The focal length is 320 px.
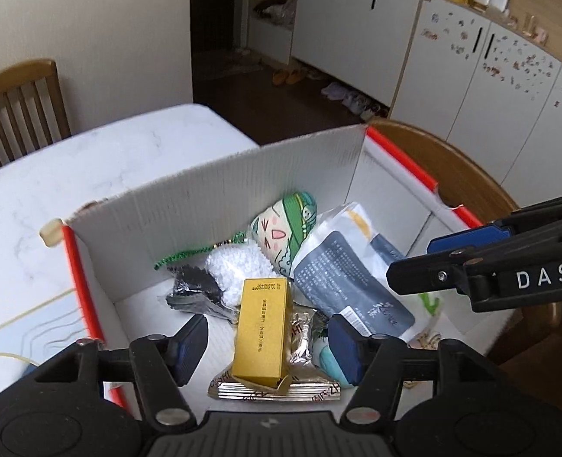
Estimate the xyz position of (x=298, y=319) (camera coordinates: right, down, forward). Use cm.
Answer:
(1.3, 6.5, 22.8)

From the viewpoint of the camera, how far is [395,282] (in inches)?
6.60

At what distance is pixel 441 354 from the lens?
0.272ft

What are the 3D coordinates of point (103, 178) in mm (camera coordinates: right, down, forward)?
(-230, -68, 374)

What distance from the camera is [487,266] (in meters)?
0.105

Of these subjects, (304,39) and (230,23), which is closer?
(304,39)

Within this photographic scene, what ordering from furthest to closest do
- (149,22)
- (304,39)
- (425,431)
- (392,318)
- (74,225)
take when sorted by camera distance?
(304,39), (149,22), (392,318), (74,225), (425,431)

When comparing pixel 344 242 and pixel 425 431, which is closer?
pixel 425 431

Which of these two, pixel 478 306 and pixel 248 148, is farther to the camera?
pixel 248 148

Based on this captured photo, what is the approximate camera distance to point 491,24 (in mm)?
1098

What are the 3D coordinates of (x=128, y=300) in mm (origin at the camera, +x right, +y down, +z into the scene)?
(-137, 64, 265)

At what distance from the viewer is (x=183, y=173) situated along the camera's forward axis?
22.5 centimetres

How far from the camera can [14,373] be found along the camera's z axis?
0.647 feet

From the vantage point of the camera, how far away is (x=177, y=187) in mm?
229

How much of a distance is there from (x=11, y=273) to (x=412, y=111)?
78.06 inches

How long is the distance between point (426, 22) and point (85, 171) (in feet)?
5.903

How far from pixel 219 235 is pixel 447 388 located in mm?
248

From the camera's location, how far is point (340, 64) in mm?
2016

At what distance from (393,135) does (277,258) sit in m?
0.345

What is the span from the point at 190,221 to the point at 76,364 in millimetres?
188

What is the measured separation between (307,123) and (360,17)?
0.806 metres

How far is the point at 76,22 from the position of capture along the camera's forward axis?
29.30 inches

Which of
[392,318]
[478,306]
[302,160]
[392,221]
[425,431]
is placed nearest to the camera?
[425,431]
